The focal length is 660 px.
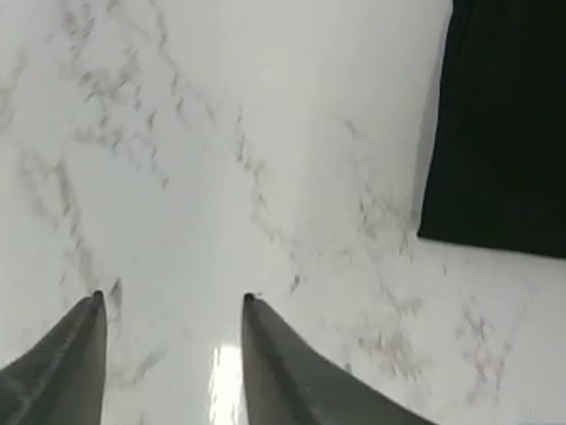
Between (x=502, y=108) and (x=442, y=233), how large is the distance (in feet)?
0.24

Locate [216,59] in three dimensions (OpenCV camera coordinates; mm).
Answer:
(-36, -80, 348)

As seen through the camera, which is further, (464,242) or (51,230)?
(464,242)

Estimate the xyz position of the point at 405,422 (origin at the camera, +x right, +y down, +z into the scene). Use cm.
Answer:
(1.5, 2.6, 8.3)

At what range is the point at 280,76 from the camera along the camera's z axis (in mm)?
354

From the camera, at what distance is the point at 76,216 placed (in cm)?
33.2

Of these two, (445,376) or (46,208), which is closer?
(46,208)

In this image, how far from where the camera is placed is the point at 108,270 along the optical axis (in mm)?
335

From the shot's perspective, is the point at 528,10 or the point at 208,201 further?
the point at 528,10

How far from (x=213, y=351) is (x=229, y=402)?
1.10 inches

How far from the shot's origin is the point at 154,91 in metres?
0.34

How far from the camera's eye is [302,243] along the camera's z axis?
353 millimetres

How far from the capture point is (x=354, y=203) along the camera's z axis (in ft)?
1.18

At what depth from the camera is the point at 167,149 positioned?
342mm

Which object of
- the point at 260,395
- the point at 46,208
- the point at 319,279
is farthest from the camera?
the point at 319,279

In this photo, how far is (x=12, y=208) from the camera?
0.33 m

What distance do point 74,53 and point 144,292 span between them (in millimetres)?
131

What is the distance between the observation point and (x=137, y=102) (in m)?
0.34

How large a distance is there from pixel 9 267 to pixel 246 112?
14.9 cm

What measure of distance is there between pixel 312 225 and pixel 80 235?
0.12 meters

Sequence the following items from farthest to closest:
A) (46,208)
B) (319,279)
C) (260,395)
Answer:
(319,279) > (46,208) > (260,395)

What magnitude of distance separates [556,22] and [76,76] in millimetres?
255

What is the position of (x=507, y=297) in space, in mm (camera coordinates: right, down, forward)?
(118, 46, 372)
